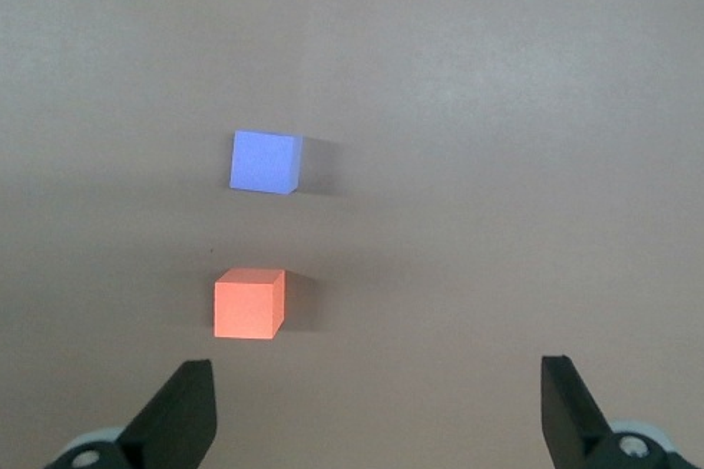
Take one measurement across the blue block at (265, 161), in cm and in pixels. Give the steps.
Actual span ≈ 5.9 cm
Edges: (263, 191), (268, 134)
Span in pixels = √((268 − 263)² + (191 − 134)²) = 57 px
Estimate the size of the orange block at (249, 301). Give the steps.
Actual span ≈ 7.4 cm
Edges: (248, 337), (251, 268)
Span in pixels = √((251 − 248)² + (337 − 268)²) = 69 px
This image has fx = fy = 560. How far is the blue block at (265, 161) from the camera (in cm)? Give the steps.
Distance from the camera = focal length × actual span ÷ span in pixels = 560 × 5.9 ÷ 57 = 58.0 cm
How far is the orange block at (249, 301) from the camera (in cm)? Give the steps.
Distance from the camera = focal length × actual span ÷ span in pixels = 560 × 7.4 ÷ 69 = 60.1 cm
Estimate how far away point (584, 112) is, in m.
0.627
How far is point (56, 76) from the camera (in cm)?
61.6
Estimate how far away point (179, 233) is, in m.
0.636
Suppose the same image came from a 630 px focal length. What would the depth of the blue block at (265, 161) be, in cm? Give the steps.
Distance from the camera = focal length × actual span ÷ span in pixels = 630 × 5.9 ÷ 57 = 65.2 cm
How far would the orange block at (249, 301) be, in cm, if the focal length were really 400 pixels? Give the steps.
Distance from the camera = focal length × actual span ÷ span in pixels = 400 × 7.4 ÷ 69 = 42.9 cm
